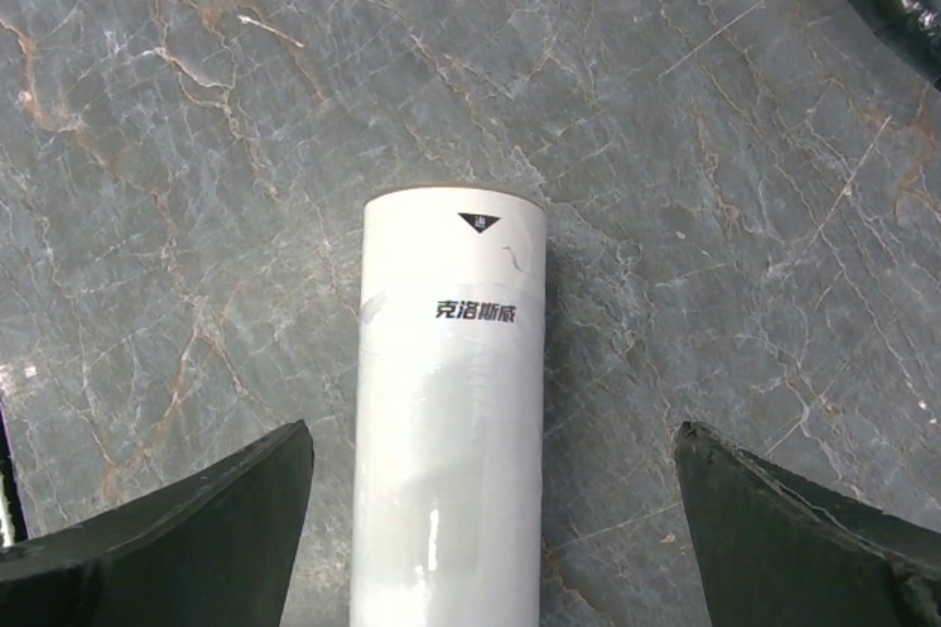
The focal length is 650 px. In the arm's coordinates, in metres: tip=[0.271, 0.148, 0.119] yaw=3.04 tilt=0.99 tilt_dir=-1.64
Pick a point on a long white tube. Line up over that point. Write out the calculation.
Long white tube: at (448, 471)
Spot straight below the gripper: (504, 432)
Gap right in the image ≈ -0.017 m
Gap up in the image ≈ -0.012 m
Image right, in the arm's axes = (cos(yaw), sin(yaw)) = (cos(3.04), sin(3.04)) = (-0.995, 0.101)
Image up, in the arm's axes = (-sin(yaw), cos(yaw)) = (-0.101, -0.995)
Move = gap right * image right + gap up * image up = -0.017 * (-0.995, 0.101) + (-0.012) * (-0.101, -0.995) = (0.018, 0.010) m
New position = tip + move = (0.271, 0.148) + (0.018, 0.010) = (0.289, 0.158) m
Distance to move = sqrt(0.018^2 + 0.010^2) = 0.021 m
Lined up before moving (within 0.02 m)? 0.021 >= 0.02, so no
